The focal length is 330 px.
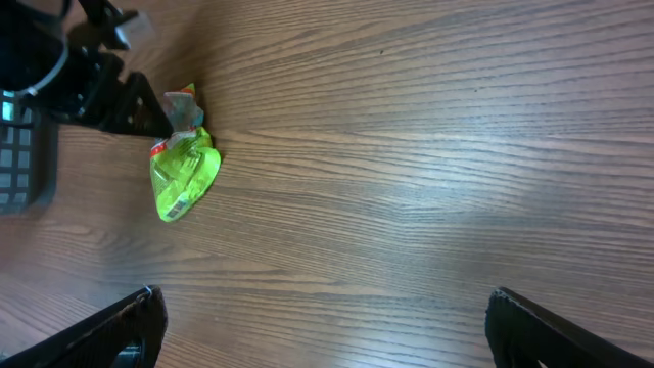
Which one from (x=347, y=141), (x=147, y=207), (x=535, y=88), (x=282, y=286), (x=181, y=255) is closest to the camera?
(x=535, y=88)

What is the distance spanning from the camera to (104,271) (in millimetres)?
522

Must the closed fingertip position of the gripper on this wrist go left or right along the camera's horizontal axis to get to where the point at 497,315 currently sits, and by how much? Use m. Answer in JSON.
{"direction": "right", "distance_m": 0.047}

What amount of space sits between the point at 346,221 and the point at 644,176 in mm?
257

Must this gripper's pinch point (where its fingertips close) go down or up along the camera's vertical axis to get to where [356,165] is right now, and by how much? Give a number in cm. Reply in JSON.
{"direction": "up", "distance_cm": 5.4}

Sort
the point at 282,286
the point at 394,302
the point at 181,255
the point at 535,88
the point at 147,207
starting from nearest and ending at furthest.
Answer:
1. the point at 535,88
2. the point at 394,302
3. the point at 282,286
4. the point at 181,255
5. the point at 147,207

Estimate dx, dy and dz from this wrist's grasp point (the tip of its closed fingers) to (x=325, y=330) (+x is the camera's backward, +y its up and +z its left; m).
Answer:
(-0.275, -0.131, -0.002)

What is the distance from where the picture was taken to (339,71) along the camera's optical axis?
1.221 feet

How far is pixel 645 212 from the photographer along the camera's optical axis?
0.863 ft

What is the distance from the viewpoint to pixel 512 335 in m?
0.082

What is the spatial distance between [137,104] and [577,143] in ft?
1.348

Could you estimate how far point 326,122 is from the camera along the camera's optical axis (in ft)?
1.236

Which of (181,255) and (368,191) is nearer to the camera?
(368,191)

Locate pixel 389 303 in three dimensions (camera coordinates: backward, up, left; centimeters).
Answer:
(-34.2, -12.5, -6.8)

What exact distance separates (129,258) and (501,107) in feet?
1.749

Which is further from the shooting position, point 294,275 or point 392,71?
point 294,275

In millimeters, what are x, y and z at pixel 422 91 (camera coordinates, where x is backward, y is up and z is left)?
(-335, 92, -100)

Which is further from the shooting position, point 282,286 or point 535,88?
point 282,286

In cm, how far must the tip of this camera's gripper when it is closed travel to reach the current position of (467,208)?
26.0

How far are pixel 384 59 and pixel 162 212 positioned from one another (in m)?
0.338

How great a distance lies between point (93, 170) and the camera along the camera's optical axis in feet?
1.776

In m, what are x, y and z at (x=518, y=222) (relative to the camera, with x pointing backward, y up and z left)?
(-0.298, -0.036, -0.176)

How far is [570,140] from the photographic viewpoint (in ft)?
0.932

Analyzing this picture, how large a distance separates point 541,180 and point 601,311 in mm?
116

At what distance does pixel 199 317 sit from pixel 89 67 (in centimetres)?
32.3

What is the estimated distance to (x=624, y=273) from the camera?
0.875 feet

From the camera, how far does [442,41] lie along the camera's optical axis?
329mm
